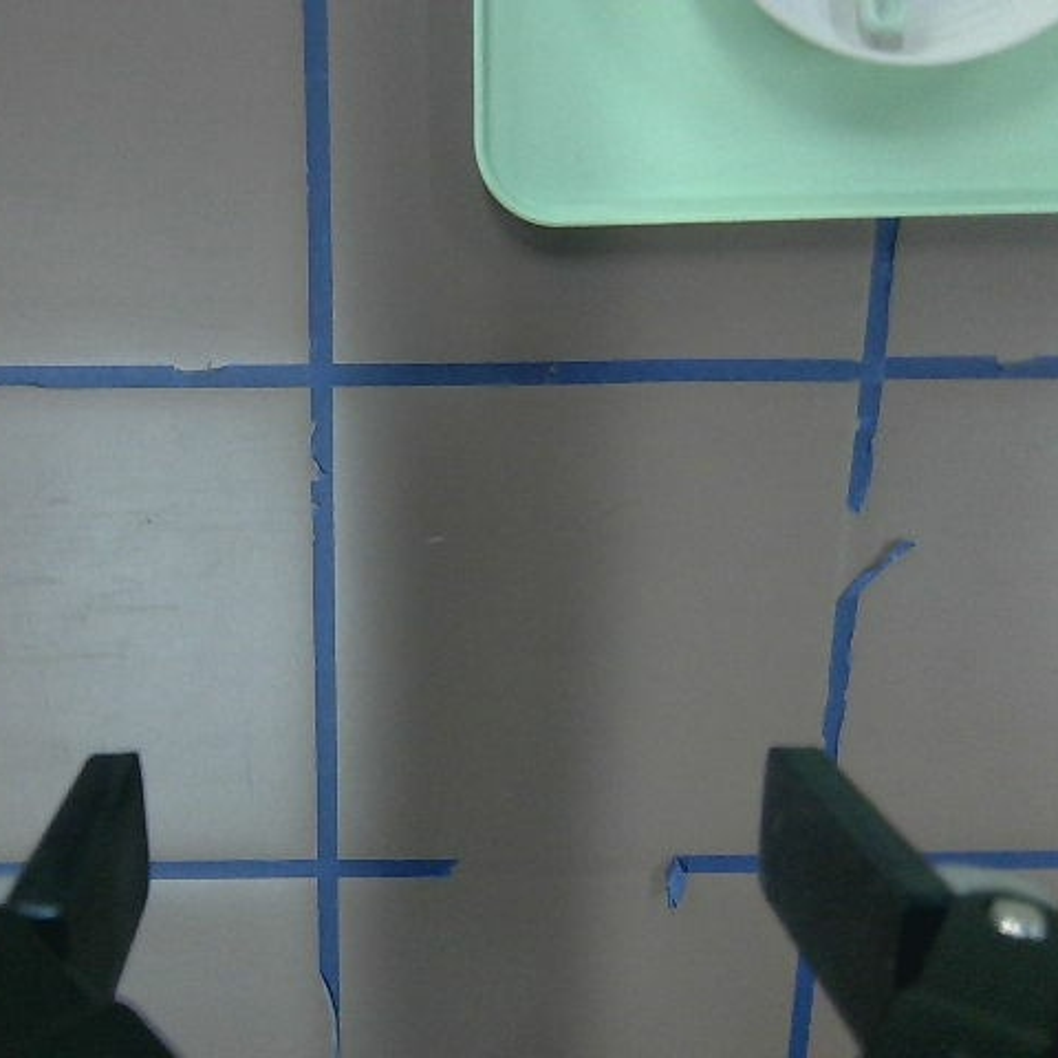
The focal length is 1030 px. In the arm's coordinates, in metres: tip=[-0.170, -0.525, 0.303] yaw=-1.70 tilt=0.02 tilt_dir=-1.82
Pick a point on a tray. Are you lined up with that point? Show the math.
Tray: pixel (627, 111)
Going straight down, the gripper lands at: (403, 470)
Offset right in the picture ≈ 0.093 m
Offset up in the picture ≈ 0.148 m
Picture right, in the arm's axes = (cos(yaw), sin(yaw)) = (cos(-1.70), sin(-1.70)) = (-0.129, -0.992)
Picture up, in the arm's axes = (-sin(yaw), cos(yaw)) = (0.992, -0.129)
Move = offset right × picture right + offset up × picture up = 0.093 × (-0.129, -0.992) + 0.148 × (0.992, -0.129) = (0.135, -0.111) m
Target = tip + move = (-0.170, -0.525) + (0.135, -0.111) = (-0.035, -0.636) m
Distance to move = √(0.135² + (-0.111)²) = 0.175 m
Lined up (within 0.02 m)? 0.175 ≥ 0.02, so no
